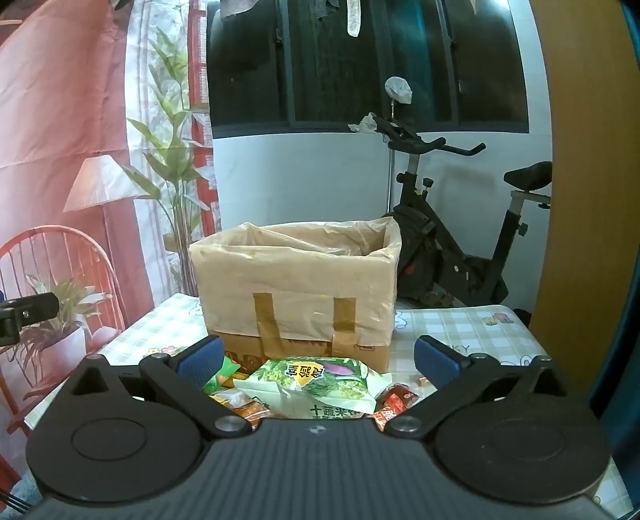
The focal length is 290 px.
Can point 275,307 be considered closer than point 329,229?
Yes

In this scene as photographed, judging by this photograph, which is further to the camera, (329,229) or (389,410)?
(329,229)

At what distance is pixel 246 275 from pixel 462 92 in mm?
1669

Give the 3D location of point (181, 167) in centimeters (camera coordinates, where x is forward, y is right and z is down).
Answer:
(83.3, -43.1, -30.7)

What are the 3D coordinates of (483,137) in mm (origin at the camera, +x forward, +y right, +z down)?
(1230, 828, -636)

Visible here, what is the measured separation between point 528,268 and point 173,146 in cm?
154.8

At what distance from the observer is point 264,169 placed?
4.551 ft

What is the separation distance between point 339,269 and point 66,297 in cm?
60.2

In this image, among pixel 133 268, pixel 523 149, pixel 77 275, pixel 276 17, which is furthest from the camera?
pixel 276 17

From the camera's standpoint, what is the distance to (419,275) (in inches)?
58.92

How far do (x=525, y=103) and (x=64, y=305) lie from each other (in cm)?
184.1

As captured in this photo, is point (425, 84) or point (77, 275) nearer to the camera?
point (77, 275)

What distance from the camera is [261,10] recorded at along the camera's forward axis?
1267 mm

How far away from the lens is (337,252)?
558 millimetres

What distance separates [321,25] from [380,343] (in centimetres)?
203.6

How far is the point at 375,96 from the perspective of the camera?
1788 mm

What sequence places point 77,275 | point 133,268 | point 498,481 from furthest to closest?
1. point 133,268
2. point 77,275
3. point 498,481

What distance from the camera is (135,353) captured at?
527mm

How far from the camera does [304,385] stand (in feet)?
0.94

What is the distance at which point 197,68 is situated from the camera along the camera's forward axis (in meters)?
0.81

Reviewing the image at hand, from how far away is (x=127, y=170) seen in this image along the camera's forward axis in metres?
0.64

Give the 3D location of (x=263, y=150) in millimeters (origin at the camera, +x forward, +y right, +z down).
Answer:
(1363, -265, -556)

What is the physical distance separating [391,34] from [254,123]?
4.066 ft
